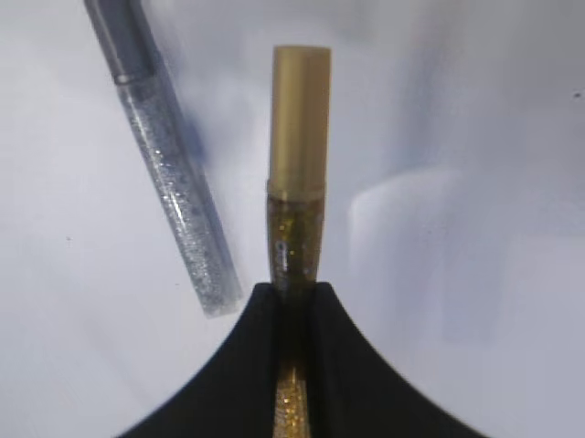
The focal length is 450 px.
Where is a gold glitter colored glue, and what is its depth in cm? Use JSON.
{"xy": [302, 79], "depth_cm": 9.2}
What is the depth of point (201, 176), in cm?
16.7
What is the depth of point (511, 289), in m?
0.170
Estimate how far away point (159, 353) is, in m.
0.212
